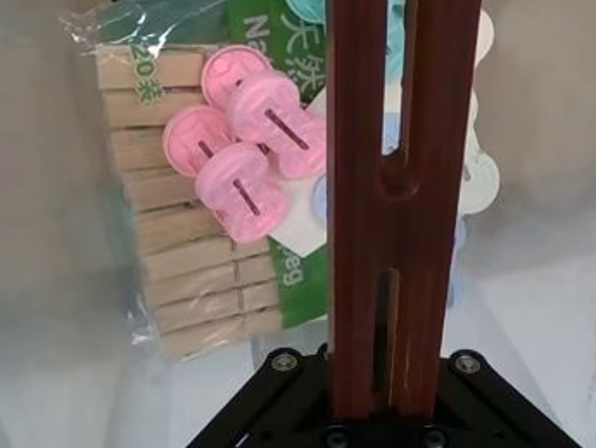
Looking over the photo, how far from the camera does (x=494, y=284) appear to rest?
414mm

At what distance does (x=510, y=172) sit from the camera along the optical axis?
40.6 centimetres

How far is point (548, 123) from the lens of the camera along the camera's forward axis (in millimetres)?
393

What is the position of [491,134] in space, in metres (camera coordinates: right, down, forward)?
(0.112, -0.052, 0.389)

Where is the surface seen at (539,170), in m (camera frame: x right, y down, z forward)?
(0.148, -0.033, 0.409)

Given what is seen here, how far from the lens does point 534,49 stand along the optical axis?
364 millimetres

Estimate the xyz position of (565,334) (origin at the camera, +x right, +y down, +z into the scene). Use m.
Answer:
(0.175, 0.072, 0.437)

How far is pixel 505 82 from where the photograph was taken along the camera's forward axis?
1.221 ft

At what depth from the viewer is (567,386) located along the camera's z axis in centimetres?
45.6

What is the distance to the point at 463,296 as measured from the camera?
40.7 cm

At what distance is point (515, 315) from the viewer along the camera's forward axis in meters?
0.422

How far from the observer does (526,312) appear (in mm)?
423
